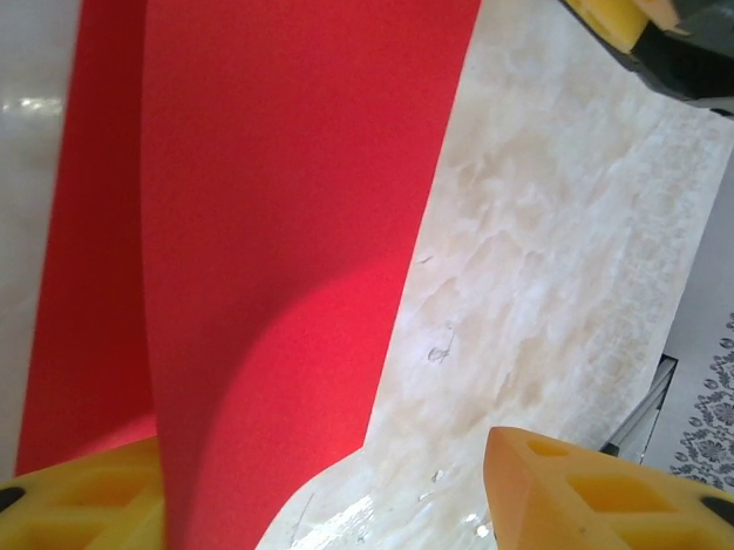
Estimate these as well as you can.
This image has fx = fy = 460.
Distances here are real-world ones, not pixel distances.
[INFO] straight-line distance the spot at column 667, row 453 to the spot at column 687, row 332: 18.7 centimetres
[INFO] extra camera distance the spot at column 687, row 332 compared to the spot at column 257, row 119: 51.0 centimetres
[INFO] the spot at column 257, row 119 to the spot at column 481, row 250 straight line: 10.9 centimetres
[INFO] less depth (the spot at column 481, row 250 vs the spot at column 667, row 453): the spot at column 481, row 250
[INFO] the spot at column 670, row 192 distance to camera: 33.6 centimetres
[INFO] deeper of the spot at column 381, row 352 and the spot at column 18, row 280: the spot at column 381, row 352
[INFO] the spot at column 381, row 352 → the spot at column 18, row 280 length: 9.9 centimetres
